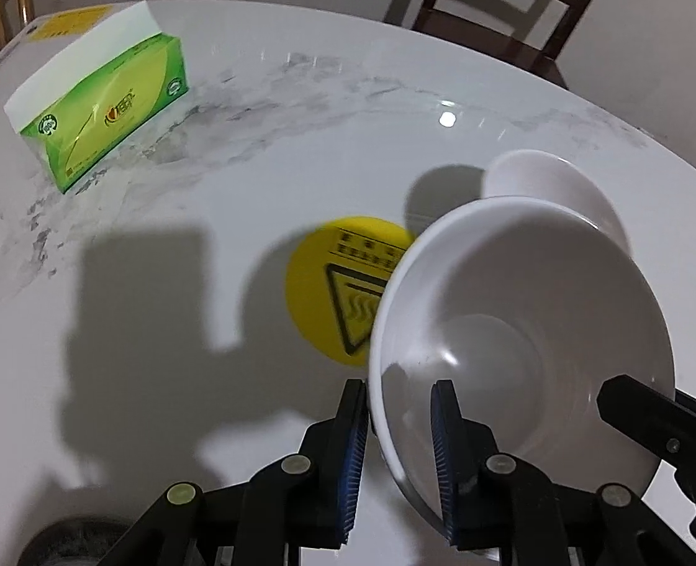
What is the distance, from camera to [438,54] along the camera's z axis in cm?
35.6

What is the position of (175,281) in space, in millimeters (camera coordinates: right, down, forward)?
(-106, -2, 216)

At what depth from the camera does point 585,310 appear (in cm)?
13.3

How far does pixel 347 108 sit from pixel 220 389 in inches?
9.22

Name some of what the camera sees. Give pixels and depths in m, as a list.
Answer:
- white bowl (520, 345): 0.150 m

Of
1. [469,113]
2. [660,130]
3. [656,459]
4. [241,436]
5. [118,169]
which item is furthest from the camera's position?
[660,130]

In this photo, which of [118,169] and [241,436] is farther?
[118,169]

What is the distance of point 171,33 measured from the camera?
0.318 m

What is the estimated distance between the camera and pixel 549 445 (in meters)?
0.136

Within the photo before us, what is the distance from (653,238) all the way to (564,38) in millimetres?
658

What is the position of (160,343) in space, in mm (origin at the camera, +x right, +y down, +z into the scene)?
(-109, 33, 200)

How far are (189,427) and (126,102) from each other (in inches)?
8.95

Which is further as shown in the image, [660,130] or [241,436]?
[660,130]

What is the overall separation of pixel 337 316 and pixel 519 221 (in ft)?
0.418

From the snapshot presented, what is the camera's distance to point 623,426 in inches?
3.94

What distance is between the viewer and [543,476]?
66 mm

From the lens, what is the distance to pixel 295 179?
257mm

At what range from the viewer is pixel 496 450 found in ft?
0.264
